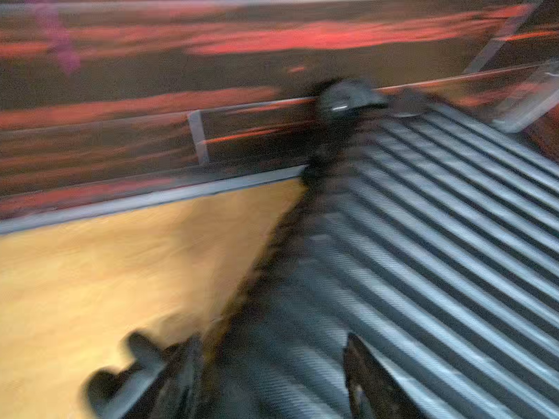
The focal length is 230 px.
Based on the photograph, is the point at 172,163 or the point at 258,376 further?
the point at 172,163

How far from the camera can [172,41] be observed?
8.52 inches

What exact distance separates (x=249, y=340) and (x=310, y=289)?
51 millimetres

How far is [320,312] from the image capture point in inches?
6.35

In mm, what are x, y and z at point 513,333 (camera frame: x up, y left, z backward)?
(-80, -159, -172)

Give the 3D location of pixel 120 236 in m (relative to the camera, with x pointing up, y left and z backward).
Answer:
(-0.040, 0.250, -0.351)

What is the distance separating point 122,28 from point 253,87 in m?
0.141

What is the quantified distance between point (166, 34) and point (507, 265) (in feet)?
1.118

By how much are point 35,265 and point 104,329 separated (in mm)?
140

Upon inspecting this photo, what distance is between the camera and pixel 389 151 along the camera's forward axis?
235 mm

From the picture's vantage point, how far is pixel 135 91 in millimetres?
243

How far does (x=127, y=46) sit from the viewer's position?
206 millimetres

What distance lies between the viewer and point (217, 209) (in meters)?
0.401

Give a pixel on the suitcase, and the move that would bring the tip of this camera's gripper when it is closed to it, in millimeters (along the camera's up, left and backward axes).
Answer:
(433, 217), offset (44, -134, -111)

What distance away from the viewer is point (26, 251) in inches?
12.51

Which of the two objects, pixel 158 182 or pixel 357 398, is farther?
pixel 158 182

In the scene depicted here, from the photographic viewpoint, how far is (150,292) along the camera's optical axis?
12.88 inches

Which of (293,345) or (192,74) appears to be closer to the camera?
(293,345)
